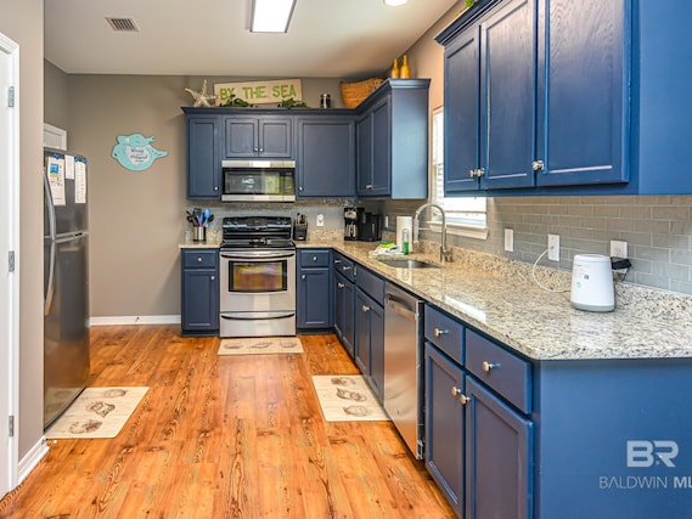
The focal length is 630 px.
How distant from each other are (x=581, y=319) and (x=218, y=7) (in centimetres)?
338

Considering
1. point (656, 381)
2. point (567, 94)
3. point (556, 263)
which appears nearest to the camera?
point (656, 381)

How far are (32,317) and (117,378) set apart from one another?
1.69 metres

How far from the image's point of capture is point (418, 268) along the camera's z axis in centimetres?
428

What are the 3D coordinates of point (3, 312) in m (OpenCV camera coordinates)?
(-1.44, 0.23, 2.69)

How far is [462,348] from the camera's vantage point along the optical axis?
2.26 m

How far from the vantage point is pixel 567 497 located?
1666mm

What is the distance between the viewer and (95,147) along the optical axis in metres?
6.55

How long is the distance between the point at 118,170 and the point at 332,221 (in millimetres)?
2286

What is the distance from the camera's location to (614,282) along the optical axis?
2335 millimetres

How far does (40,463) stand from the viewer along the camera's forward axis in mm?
3107

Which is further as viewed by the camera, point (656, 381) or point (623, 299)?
point (623, 299)

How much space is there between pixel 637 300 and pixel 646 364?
1.89 feet

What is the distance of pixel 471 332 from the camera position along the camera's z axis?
85.2 inches

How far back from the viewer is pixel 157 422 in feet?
12.1

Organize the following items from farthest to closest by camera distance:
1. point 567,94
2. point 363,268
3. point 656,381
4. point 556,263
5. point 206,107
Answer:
1. point 206,107
2. point 363,268
3. point 556,263
4. point 567,94
5. point 656,381

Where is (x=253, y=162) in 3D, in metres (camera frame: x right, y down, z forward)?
(-0.92, -0.97, 6.32)

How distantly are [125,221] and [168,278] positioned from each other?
737 millimetres

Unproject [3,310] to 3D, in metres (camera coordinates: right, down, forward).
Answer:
(-1.44, 0.22, 2.69)

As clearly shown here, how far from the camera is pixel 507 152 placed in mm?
2558

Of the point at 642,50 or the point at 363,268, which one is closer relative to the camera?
the point at 642,50

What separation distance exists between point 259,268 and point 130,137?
80.7 inches

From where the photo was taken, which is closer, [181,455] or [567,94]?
[567,94]
